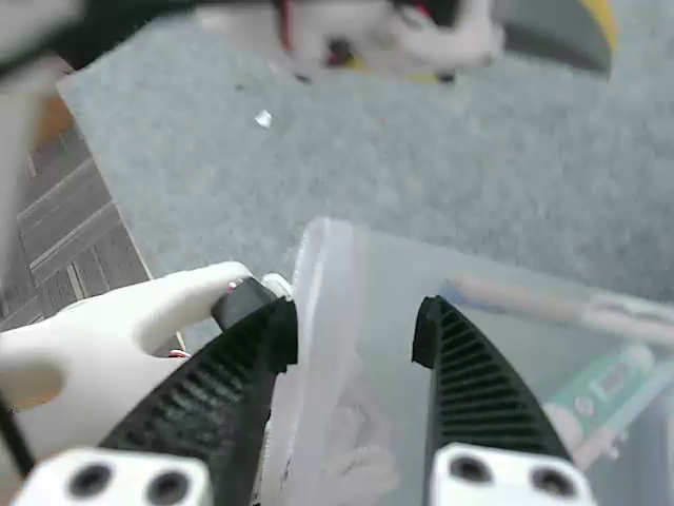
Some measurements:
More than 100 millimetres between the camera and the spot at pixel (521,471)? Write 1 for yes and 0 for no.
0
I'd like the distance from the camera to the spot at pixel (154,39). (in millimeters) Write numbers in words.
Five hundred forty-three millimetres.
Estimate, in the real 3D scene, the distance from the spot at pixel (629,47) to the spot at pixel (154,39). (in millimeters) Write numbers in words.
Four hundred sixty-eight millimetres.
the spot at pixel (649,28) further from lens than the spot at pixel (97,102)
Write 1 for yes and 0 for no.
0
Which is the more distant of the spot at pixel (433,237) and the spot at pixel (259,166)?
The spot at pixel (259,166).
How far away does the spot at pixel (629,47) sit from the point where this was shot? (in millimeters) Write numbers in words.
Three hundred thirty-seven millimetres.
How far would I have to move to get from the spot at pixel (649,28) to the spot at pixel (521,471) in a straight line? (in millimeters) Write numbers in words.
Three hundred seventy-eight millimetres.
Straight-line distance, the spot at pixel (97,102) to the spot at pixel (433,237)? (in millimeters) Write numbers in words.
Four hundred twelve millimetres.
